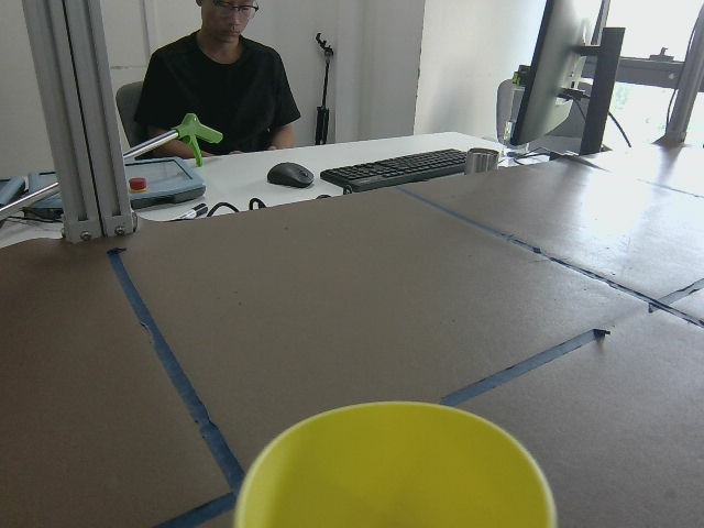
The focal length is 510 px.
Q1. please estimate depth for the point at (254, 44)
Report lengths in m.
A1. 1.704 m.

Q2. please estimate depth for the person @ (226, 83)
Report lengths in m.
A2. 1.637 m.

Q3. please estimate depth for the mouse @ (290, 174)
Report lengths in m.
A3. 1.085 m.

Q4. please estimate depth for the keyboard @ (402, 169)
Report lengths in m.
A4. 1.167 m.

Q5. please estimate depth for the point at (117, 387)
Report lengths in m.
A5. 0.334 m.

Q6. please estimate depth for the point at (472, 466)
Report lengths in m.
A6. 0.142 m.

